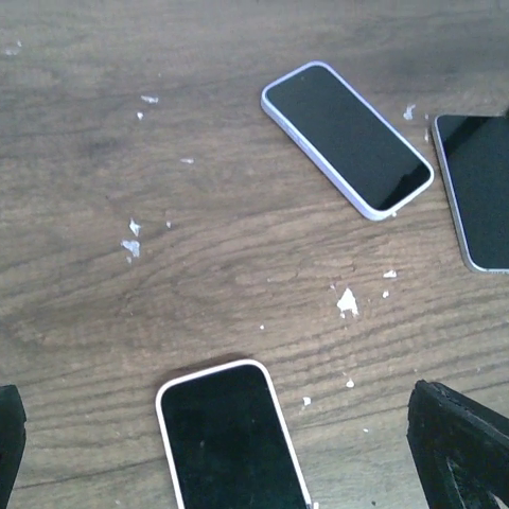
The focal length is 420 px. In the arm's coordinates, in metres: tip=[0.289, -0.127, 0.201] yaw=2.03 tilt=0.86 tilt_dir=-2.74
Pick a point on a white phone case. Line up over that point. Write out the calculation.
White phone case: at (365, 209)
Spot straight below the gripper: (197, 431)
Offset right in the picture ≈ 0.129 m
Offset up in the picture ≈ 0.160 m
Picture right, in the arm's axes = (cos(yaw), sin(yaw)) = (cos(2.03), sin(2.03)) = (-0.443, 0.896)
Picture up, in the arm's axes = (-sin(yaw), cos(yaw)) = (-0.896, -0.443)
Move = offset right × picture right + offset up × picture up = 0.129 × (-0.443, 0.896) + 0.160 × (-0.896, -0.443) = (-0.201, 0.045) m
Target = tip + move = (0.289, -0.127) + (-0.201, 0.045) = (0.088, -0.082) m
Distance to move = √((-0.201)² + 0.045²) = 0.206 m
Lined up before the move (within 0.02 m)? 0.206 ≥ 0.02, so no
